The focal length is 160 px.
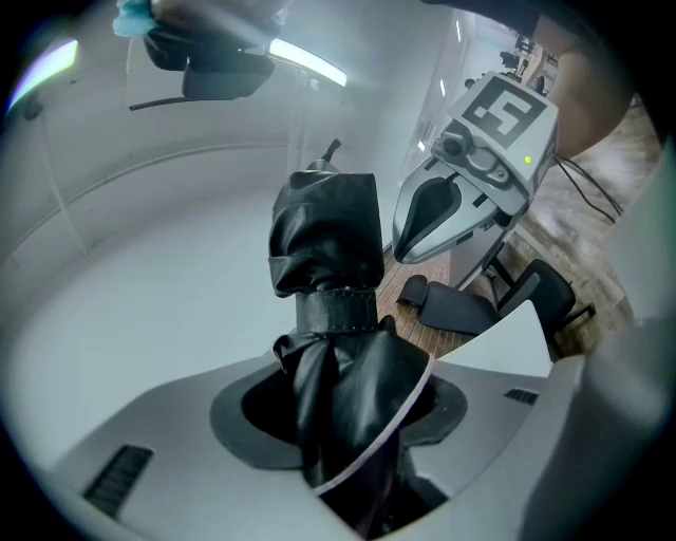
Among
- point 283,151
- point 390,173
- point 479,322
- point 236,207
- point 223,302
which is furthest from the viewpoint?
point 390,173

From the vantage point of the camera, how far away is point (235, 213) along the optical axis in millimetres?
1132

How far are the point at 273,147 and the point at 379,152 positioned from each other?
6.137 feet

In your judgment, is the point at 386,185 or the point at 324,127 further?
the point at 386,185

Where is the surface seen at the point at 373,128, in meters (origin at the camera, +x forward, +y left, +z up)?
(2.055, -0.586, 2.315)

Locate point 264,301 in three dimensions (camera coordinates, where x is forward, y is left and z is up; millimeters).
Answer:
(663, 322, -139)

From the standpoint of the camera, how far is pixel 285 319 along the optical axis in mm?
630

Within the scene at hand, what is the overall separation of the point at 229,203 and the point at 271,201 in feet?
1.309

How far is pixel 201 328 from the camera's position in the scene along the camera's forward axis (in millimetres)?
495

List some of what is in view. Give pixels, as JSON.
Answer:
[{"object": "folded black umbrella", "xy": [327, 254]}]

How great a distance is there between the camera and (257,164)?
1.469 metres

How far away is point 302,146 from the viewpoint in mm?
1603

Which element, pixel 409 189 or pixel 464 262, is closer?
pixel 409 189

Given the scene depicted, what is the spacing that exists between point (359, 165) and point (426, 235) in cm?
303.9

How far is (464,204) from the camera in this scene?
11.2 cm

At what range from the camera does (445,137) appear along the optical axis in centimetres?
10.6

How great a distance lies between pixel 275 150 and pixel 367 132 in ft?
5.110

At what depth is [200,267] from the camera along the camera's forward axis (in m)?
0.693
